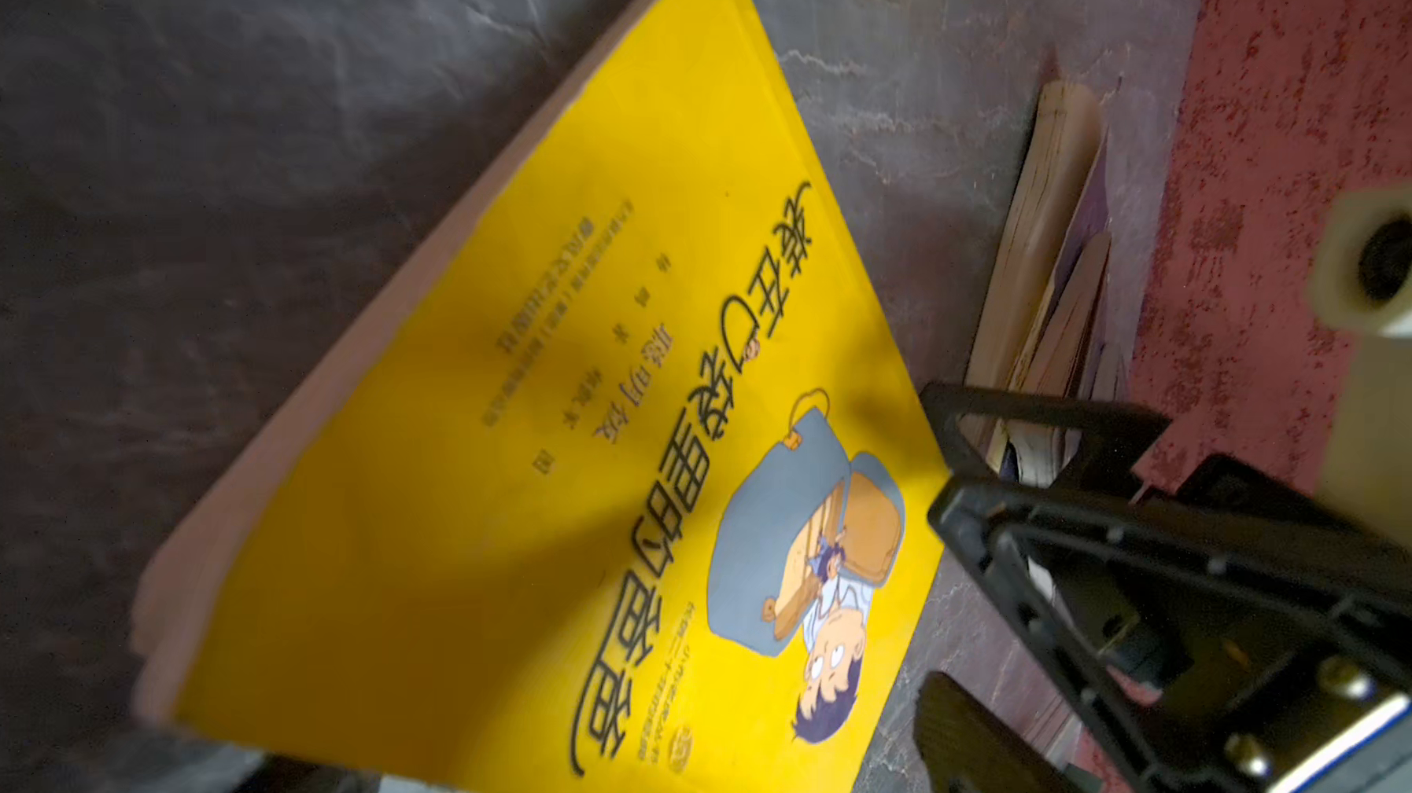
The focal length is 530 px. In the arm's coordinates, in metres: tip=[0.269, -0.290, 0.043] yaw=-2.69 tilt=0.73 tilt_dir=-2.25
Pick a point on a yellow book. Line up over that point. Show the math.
Yellow book: pixel (551, 568)
Going straight down, the gripper lands at: (607, 672)
Gap right in the image ≈ -0.011 m
Gap up in the image ≈ 0.024 m
Image right, in the arm's axes = (cos(yaw), sin(yaw)) = (cos(-2.69), sin(-2.69)) = (-0.900, -0.436)
Image up, in the arm's axes = (-sin(yaw), cos(yaw)) = (0.436, -0.900)
Move = gap right × image right + gap up × image up = -0.011 × (-0.900, -0.436) + 0.024 × (0.436, -0.900) = (0.020, -0.017) m
Goal = tip + move = (0.269, -0.290) + (0.020, -0.017) = (0.289, -0.307) m
Length of the move = √(0.020² + (-0.017)²) = 0.026 m
Lined up already (within 0.02 m)? 0.026 ≥ 0.02, so no
